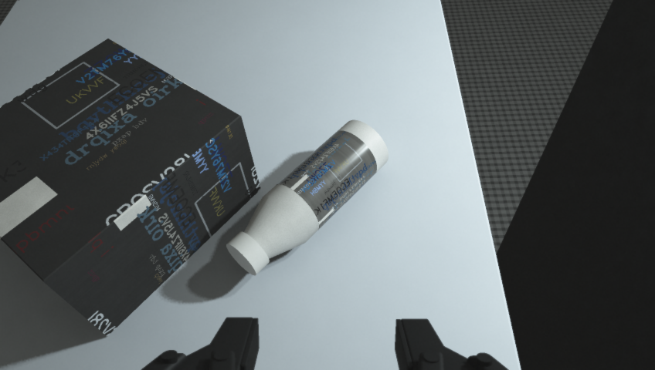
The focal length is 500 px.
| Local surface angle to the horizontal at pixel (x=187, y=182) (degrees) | 90° |
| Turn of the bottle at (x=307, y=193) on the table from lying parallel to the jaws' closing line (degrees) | 49° |
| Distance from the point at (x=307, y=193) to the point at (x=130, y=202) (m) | 0.12 meters |
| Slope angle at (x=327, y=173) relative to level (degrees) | 22° |
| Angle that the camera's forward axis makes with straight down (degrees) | 37° |
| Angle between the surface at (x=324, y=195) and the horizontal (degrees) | 47° |
